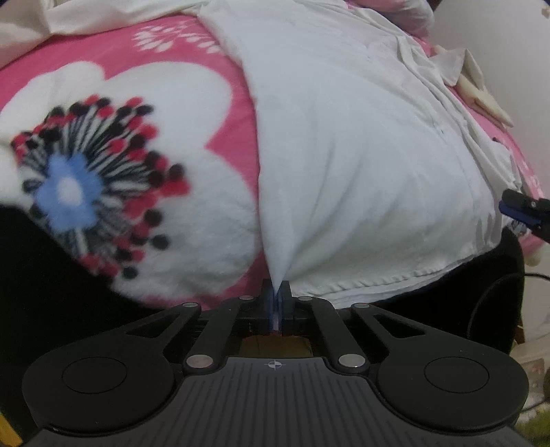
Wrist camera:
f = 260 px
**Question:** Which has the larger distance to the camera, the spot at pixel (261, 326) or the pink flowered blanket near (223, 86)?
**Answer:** The pink flowered blanket near (223, 86) sits farther back.

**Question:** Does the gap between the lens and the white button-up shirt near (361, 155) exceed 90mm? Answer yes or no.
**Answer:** yes

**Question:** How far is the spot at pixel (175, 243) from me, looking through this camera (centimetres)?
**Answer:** 13.2cm, roughly.

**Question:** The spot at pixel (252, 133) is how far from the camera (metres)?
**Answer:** Looks like 0.147m.

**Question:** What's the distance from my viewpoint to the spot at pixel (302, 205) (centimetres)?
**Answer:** 14.3cm.

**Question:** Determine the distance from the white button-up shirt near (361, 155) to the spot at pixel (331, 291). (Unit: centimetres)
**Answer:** Just about 9.6cm.

